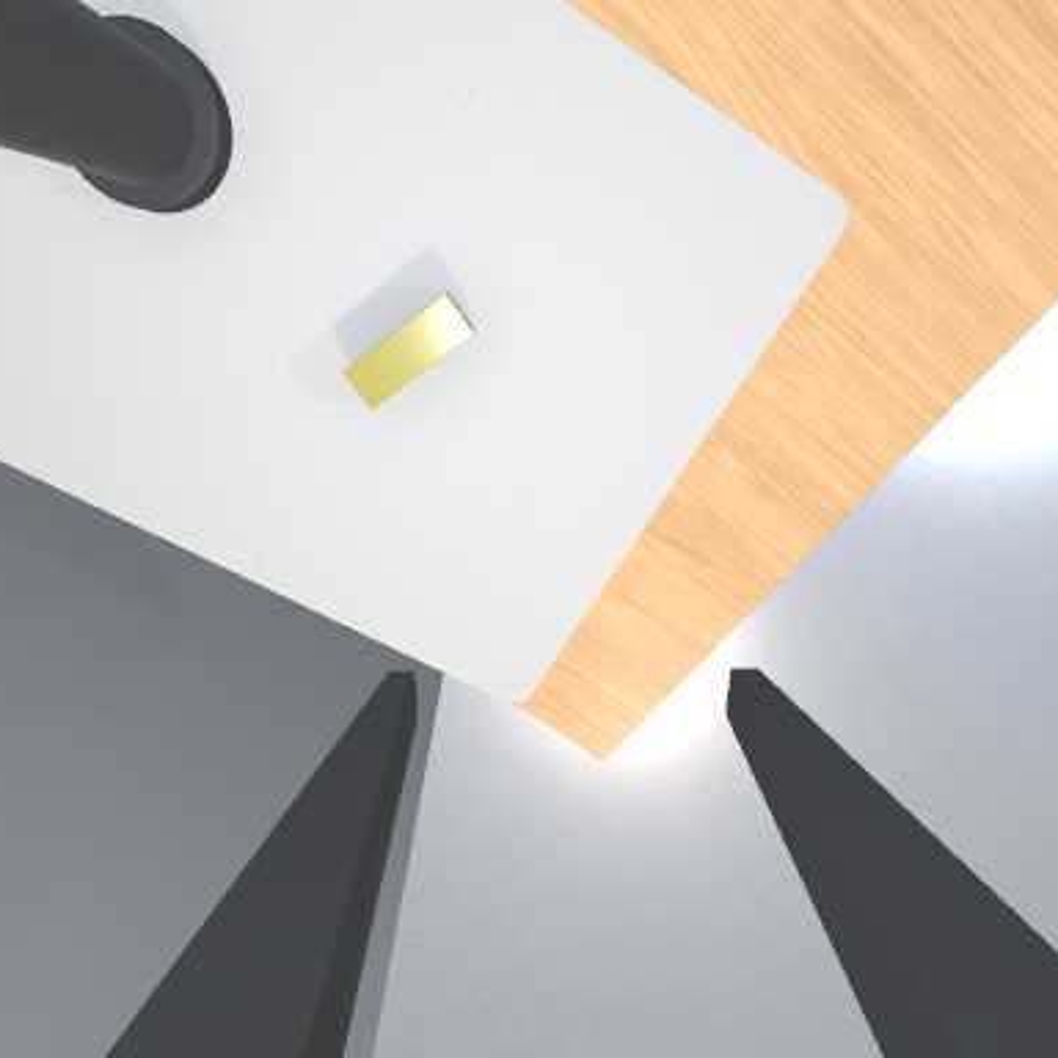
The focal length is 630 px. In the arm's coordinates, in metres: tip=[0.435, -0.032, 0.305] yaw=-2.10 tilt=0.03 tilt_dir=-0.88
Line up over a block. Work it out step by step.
Block: at (409, 351)
Where the gripper would land: (530, 424)
Gap right in the picture ≈ -0.073 m
Gap up in the picture ≈ 0.049 m
Picture right, in the arm's axes = (cos(yaw), sin(yaw)) = (cos(-2.10), sin(-2.10)) = (-0.505, -0.863)
Picture up, in the arm's axes = (-sin(yaw), cos(yaw)) = (0.863, -0.505)
Move = gap right × picture right + gap up × picture up = -0.073 × (-0.505, -0.863) + 0.049 × (0.863, -0.505) = (0.079, 0.038) m
New position = tip + move = (0.435, -0.032) + (0.079, 0.038) = (0.514, 0.006) m
Distance to move = √(0.079² + 0.038²) = 0.088 m
Lined up to begin with (within 0.02 m)? 0.088 ≥ 0.02, so no
